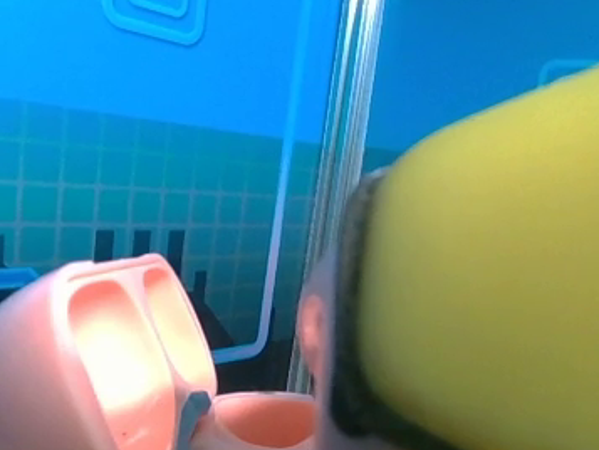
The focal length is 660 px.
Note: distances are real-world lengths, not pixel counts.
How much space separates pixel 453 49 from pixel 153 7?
0.33m

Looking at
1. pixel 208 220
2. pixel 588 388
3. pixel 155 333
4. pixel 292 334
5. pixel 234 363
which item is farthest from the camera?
pixel 292 334

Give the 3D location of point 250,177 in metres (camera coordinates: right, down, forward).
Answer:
(-0.056, -0.052, 0.738)

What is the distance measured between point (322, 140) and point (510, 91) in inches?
8.81

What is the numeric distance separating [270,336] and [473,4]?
44.0 centimetres

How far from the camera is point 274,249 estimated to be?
0.79 metres

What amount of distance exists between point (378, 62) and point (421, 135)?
10.7cm

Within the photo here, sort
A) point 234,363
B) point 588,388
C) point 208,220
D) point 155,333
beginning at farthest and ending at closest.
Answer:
point 234,363 > point 208,220 > point 155,333 > point 588,388

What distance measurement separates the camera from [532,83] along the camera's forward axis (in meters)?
0.69

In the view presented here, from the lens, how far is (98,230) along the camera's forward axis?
0.60 m

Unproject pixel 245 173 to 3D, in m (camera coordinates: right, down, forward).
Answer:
(-0.061, -0.056, 0.733)

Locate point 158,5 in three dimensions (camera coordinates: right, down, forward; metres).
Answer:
(-0.132, -0.202, 0.616)

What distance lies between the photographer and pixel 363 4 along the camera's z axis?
790 millimetres

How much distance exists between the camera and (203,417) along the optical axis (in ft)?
0.27

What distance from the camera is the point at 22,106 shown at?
0.53 m

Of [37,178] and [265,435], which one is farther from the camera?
[37,178]

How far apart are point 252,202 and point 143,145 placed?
163 millimetres

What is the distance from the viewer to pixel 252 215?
75.0 centimetres

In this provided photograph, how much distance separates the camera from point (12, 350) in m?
0.05

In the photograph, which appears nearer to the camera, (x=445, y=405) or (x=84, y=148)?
(x=445, y=405)

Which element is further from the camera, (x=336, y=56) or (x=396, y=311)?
(x=336, y=56)

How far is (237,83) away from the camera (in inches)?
27.63
